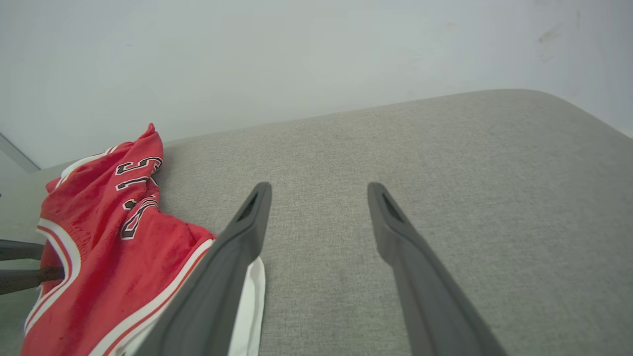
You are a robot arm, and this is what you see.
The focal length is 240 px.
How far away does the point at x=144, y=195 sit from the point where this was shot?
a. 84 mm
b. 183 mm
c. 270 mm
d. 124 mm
c. 270 mm
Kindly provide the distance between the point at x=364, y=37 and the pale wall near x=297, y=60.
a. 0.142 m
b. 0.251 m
a. 0.142 m
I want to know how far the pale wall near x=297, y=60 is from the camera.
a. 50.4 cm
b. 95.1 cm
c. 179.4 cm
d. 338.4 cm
a. 50.4 cm
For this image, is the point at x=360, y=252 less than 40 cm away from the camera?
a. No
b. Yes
b. Yes
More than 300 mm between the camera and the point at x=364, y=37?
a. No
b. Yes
b. Yes
